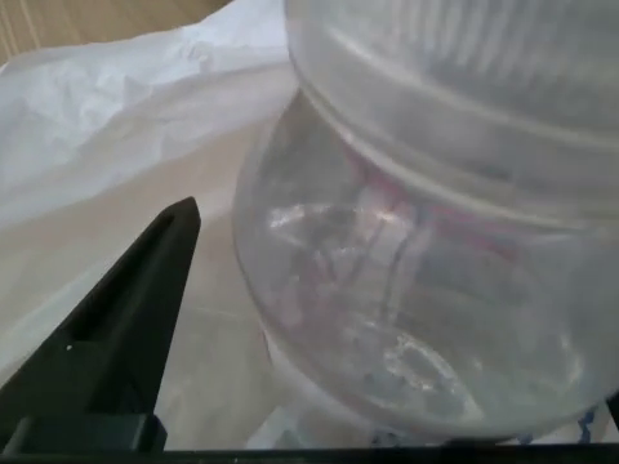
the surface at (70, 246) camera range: 0.170 meters
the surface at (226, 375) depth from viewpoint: 0.175 meters
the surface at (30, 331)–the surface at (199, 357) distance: 0.063 meters
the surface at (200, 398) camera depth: 0.171 meters
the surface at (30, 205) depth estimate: 0.160 meters
